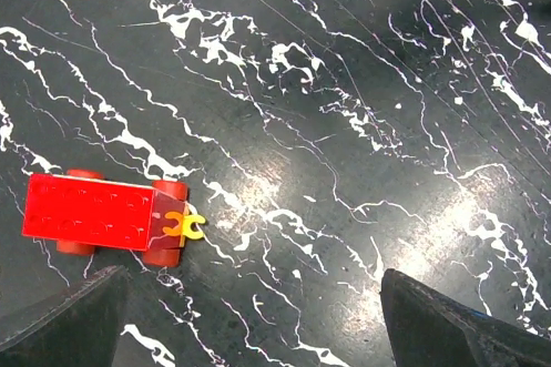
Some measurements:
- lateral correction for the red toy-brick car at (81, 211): left
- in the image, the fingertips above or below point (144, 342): above
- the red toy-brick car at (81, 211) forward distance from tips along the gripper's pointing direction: 61 mm
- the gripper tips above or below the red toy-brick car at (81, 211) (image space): below
